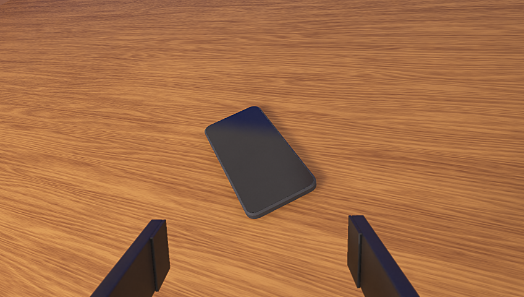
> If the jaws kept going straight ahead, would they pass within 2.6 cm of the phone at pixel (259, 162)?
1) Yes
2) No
1
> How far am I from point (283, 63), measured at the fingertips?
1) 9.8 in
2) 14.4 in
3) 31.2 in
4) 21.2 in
2
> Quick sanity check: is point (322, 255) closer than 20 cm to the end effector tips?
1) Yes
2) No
1
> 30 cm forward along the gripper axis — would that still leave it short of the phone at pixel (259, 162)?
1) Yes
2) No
2
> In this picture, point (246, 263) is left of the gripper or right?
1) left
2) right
1
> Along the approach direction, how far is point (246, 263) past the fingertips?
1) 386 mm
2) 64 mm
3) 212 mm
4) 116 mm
4
